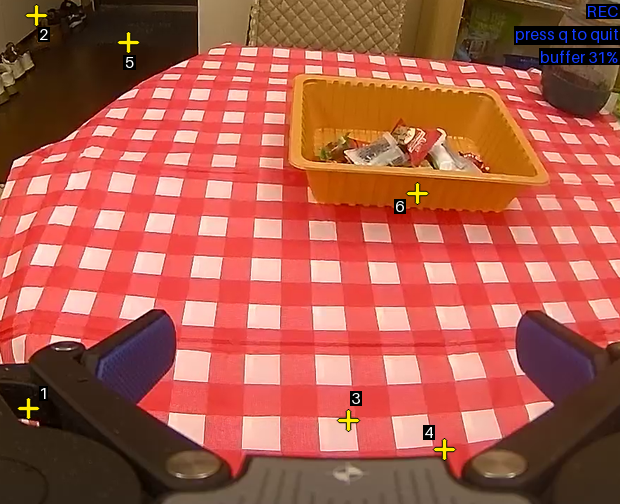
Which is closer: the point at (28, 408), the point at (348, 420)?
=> point at (28, 408)
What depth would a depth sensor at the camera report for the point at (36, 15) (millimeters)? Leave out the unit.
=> 2458
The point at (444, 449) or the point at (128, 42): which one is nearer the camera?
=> point at (444, 449)
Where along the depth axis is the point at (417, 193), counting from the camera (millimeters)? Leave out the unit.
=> 531
